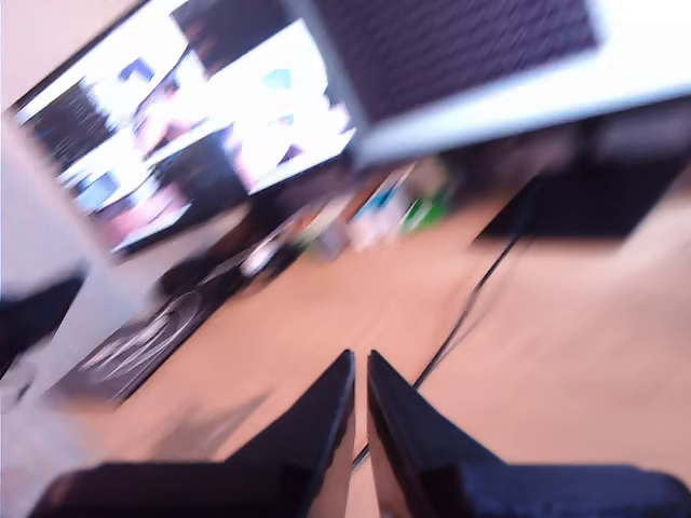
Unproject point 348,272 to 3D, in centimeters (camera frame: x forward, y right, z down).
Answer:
(74.9, -0.6, 2.1)

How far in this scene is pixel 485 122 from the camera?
19.94 inches

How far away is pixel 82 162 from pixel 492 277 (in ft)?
2.76

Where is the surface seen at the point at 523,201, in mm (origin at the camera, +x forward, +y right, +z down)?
(642, 223, -75)

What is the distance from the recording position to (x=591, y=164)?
60.1 centimetres

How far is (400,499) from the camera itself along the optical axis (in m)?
0.09

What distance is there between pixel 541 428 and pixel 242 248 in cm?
86.9

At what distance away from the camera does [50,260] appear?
1.09m

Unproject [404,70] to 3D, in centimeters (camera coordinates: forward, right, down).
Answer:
(55.0, 5.9, -21.1)

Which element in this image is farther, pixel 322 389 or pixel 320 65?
pixel 320 65

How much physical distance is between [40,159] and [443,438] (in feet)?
3.76

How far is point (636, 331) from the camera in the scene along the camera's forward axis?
363 millimetres

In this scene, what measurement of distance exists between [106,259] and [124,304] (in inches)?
4.96

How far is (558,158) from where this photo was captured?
645 mm

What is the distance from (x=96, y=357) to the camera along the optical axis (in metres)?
0.96

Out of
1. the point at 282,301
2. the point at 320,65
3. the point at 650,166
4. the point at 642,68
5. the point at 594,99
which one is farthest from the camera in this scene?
the point at 282,301

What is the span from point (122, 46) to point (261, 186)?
1.044 ft

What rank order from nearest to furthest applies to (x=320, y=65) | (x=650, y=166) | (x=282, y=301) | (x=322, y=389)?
(x=322, y=389) → (x=650, y=166) → (x=320, y=65) → (x=282, y=301)

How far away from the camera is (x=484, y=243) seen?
23.74 inches

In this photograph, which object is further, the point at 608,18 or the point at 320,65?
the point at 320,65

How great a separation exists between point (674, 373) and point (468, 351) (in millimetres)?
162

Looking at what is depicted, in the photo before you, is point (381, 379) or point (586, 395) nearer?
point (381, 379)

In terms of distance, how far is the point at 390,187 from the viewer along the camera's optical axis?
83.0cm
